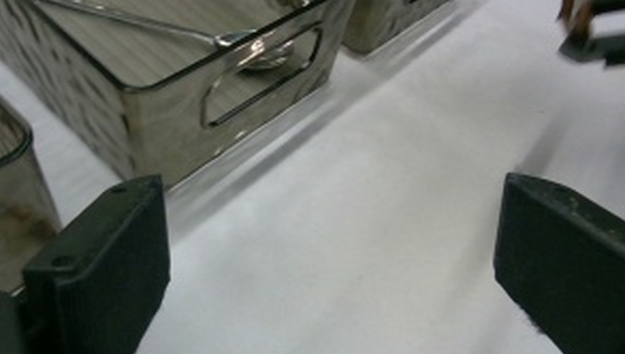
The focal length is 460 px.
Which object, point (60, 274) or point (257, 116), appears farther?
point (257, 116)

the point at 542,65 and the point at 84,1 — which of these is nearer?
the point at 84,1

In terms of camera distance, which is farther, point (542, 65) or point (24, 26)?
point (542, 65)

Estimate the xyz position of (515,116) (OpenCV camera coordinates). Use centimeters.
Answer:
(14.1, -4.3, 32.7)

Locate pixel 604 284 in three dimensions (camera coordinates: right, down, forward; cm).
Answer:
(4.5, 1.7, 7.3)

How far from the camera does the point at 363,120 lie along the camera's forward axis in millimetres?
293

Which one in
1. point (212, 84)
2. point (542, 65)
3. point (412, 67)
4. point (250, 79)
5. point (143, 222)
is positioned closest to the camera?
point (143, 222)

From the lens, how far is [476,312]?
0.754 ft

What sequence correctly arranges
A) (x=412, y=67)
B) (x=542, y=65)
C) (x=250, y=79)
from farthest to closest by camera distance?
(x=542, y=65), (x=412, y=67), (x=250, y=79)

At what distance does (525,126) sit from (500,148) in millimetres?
35

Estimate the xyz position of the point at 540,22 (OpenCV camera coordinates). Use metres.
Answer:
(0.201, -0.137, 0.411)

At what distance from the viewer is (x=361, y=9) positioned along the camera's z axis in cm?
30.4

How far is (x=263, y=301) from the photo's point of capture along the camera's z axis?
0.691ft

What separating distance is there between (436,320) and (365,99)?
147 mm

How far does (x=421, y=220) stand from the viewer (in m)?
0.256

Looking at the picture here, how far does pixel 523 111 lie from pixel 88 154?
0.285m

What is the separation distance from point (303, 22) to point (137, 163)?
0.103 metres

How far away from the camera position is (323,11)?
0.233 m

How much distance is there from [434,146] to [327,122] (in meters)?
0.069

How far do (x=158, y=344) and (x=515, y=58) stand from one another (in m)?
0.331

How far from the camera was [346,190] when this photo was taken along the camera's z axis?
0.845 feet

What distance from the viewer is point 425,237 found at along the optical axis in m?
0.250

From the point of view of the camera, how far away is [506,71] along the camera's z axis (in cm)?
35.8
